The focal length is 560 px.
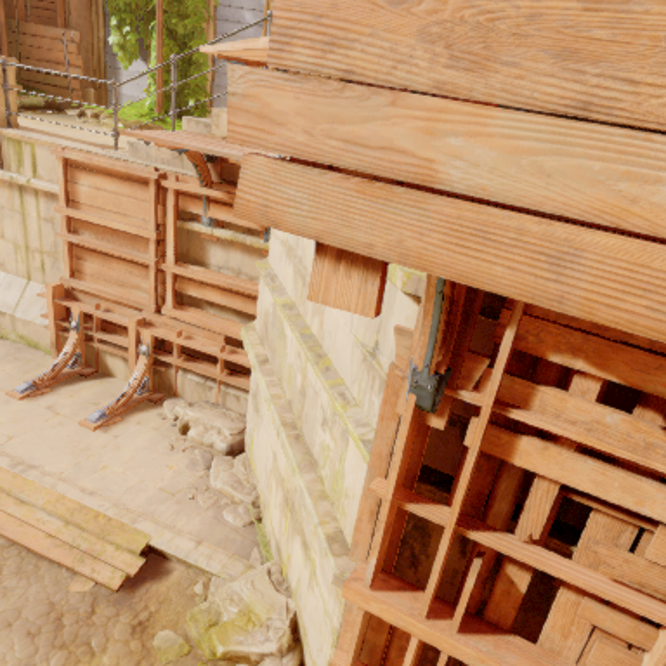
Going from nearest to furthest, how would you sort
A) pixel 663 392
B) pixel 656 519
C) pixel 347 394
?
pixel 663 392 < pixel 656 519 < pixel 347 394

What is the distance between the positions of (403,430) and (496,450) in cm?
50

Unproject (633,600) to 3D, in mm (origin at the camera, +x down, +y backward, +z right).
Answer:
(1366, -2719, 1532)

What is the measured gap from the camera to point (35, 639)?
5201 mm

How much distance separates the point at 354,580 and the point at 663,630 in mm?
1735

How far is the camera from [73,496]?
6.74m

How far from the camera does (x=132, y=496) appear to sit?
22.8 ft

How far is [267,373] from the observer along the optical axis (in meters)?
6.25

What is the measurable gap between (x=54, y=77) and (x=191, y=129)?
9.01 meters

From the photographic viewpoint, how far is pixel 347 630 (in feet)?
12.9

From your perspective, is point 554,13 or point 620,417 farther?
point 620,417

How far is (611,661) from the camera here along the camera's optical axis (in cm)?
295

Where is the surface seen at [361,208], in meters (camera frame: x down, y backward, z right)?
(-0.29, -1.33, 0.07)

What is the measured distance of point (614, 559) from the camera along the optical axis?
2.74 m

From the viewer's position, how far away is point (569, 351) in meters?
2.57

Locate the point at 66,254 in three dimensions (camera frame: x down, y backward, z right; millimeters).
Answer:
(-1270, -9298, -4369)

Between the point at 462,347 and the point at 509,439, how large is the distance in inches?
21.8

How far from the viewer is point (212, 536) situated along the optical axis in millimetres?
6506

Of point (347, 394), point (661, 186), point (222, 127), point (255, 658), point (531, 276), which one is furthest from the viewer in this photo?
point (222, 127)

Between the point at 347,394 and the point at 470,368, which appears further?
the point at 347,394

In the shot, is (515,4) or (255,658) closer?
(515,4)

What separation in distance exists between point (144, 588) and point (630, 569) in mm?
5011

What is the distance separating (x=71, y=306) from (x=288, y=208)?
8885 mm
